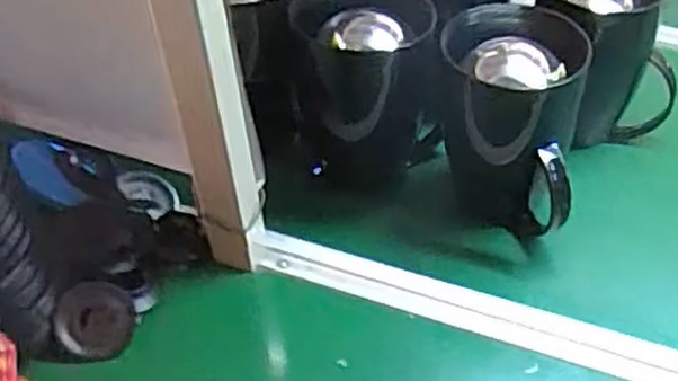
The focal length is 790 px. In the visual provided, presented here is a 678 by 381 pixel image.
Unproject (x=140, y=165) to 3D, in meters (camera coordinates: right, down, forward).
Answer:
(-0.181, -0.022, 0.794)

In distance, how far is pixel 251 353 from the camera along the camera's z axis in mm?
684

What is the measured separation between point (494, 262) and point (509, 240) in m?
0.029

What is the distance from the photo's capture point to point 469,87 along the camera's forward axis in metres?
0.672

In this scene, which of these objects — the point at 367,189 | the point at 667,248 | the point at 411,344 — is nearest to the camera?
the point at 411,344

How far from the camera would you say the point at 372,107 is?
774 millimetres

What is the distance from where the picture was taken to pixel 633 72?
2.624 ft

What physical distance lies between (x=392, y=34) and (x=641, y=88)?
0.913ft

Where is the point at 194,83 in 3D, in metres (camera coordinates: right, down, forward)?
(-0.115, -0.086, 0.692)

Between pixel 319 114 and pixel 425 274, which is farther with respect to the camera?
pixel 319 114

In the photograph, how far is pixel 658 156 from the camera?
84.5 cm

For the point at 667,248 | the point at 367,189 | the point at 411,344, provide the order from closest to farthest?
1. the point at 411,344
2. the point at 667,248
3. the point at 367,189

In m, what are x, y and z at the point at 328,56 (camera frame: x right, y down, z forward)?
(-0.007, -0.118, 0.730)

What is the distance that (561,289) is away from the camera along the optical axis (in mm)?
697

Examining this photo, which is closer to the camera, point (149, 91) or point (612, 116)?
point (149, 91)

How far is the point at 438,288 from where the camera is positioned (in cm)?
72.5

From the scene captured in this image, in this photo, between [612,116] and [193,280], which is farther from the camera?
[612,116]

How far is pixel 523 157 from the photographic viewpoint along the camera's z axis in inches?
30.30

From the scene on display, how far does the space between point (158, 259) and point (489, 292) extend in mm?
294

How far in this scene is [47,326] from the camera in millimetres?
687

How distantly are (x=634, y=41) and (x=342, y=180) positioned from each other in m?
0.328

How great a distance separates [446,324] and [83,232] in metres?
0.330

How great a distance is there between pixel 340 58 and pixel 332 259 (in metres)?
0.185
